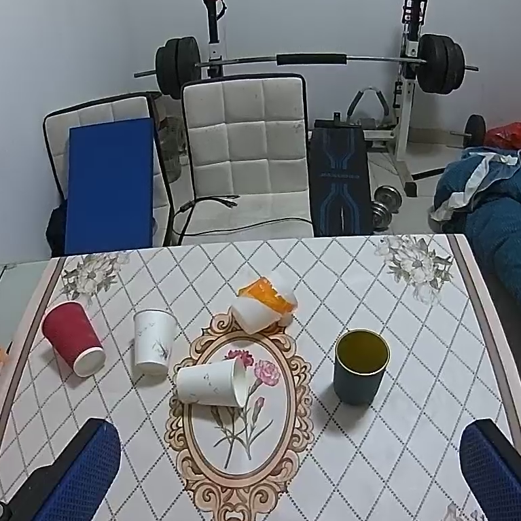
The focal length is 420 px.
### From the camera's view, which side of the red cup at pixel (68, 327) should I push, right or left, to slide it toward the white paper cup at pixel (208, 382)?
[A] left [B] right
[A] left

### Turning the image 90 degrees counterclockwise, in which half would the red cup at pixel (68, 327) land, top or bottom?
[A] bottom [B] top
[A] bottom

